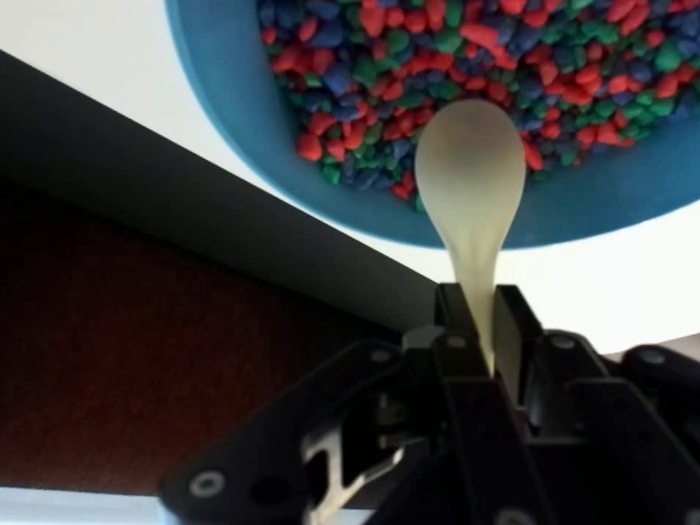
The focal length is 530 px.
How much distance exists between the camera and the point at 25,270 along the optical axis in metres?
0.689

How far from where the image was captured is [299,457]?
0.091m

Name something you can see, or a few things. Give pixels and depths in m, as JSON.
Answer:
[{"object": "blue bowl", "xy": [608, 200], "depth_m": 0.189}, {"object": "granules", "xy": [383, 80], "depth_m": 0.163}]

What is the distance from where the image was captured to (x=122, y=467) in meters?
0.720

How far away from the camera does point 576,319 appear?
43.4 centimetres

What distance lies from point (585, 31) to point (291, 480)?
0.469 ft

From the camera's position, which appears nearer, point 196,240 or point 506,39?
point 506,39

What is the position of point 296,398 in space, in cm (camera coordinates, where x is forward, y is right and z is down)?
(10.6, -1.0, 2.7)

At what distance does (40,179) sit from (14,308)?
0.160 metres

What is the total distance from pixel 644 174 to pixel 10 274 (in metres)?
0.719

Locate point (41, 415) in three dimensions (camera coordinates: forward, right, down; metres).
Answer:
(0.667, -0.371, 0.185)

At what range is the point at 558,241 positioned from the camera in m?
0.198

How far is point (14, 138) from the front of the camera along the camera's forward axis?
60.7cm

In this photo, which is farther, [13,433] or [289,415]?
[13,433]

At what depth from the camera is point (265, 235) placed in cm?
77.2

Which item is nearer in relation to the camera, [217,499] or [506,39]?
[217,499]

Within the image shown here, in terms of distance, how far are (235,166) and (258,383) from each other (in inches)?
25.86

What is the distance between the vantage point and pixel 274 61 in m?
0.157
